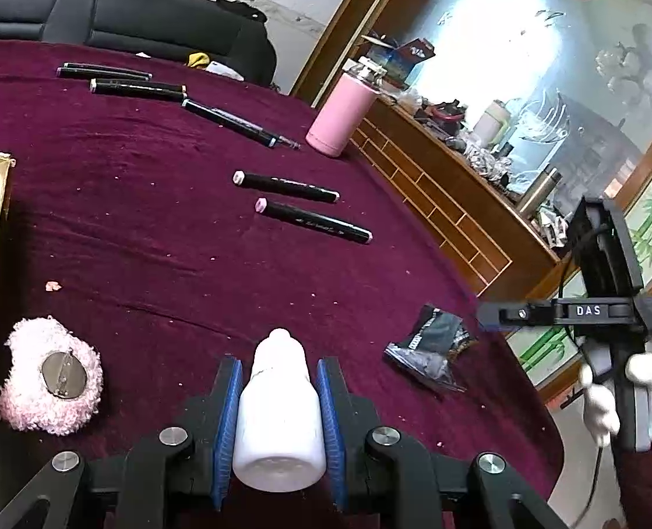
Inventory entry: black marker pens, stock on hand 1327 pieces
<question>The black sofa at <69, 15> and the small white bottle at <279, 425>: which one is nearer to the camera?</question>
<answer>the small white bottle</answer>
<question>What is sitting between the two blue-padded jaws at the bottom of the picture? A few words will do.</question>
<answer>A white plastic bottle</answer>
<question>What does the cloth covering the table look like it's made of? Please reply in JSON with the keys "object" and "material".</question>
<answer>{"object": "tablecloth", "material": "velvet-like fabric"}</answer>
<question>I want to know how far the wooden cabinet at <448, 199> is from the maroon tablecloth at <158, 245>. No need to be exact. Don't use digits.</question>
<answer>nine hundred eighty-eight millimetres</answer>
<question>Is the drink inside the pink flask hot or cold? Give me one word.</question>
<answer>Unknown</answer>
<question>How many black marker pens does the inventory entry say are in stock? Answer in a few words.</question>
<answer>1327 pieces</answer>
